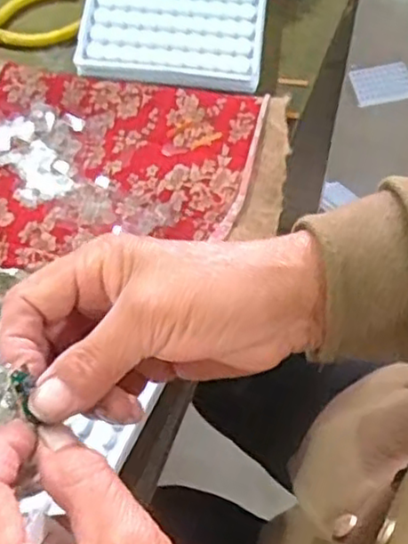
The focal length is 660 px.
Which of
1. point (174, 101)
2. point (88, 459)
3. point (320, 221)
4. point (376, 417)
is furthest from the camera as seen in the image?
point (174, 101)

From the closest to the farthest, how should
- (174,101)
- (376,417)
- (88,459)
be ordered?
(88,459) → (376,417) → (174,101)

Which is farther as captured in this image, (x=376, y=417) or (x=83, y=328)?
(x=376, y=417)

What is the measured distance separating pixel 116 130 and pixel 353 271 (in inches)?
9.75

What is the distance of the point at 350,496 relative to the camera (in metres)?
0.390

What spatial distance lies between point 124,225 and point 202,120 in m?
0.093

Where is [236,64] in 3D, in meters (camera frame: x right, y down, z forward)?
(0.023, -0.146, 0.470)

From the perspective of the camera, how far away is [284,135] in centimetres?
44.6

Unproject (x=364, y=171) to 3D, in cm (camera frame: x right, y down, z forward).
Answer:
(31.1, -19.5, 126.1)

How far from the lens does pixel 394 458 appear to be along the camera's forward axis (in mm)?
396

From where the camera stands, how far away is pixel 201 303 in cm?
25.7

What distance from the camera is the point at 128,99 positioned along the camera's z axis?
1.536 ft

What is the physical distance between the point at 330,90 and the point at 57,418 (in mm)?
658

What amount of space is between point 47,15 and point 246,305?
37.4 cm

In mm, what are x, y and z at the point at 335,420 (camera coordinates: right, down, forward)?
(94, 106, 459)

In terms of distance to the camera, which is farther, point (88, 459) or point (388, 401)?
point (388, 401)

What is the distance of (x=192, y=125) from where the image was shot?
17.96 inches

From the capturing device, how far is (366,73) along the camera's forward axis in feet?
4.397

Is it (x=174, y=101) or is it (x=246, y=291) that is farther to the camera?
(x=174, y=101)

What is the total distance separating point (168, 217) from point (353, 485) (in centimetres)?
20.6

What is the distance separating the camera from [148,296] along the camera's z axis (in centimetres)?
25.5

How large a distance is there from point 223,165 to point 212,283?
20.0 centimetres

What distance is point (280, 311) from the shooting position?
26.8 centimetres
